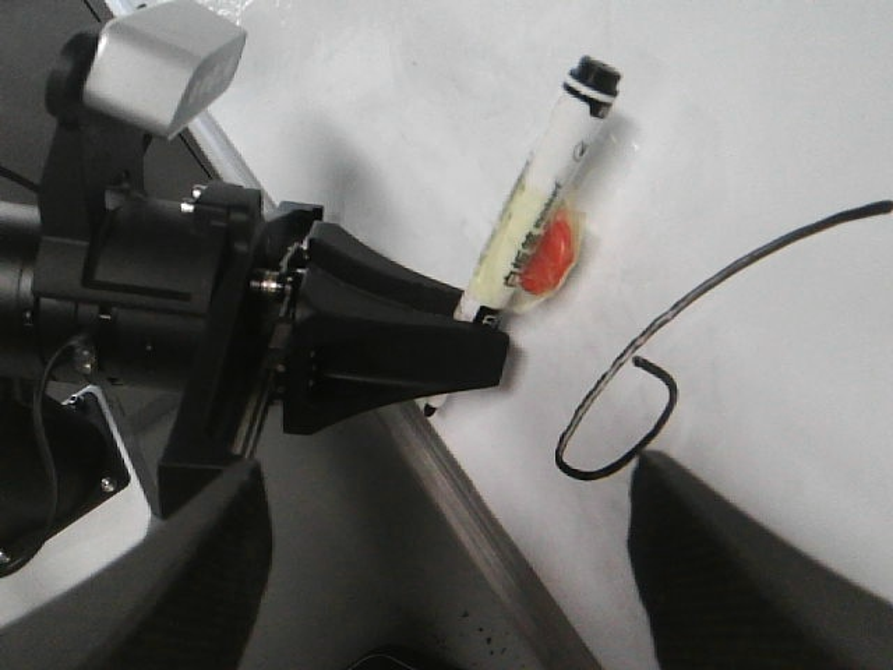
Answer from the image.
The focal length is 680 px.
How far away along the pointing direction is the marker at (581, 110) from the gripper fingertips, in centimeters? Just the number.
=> 10.2
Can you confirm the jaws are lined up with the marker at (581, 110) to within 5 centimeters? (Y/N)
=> N
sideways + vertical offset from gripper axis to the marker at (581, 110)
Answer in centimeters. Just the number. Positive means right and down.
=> [3.7, -5.8]
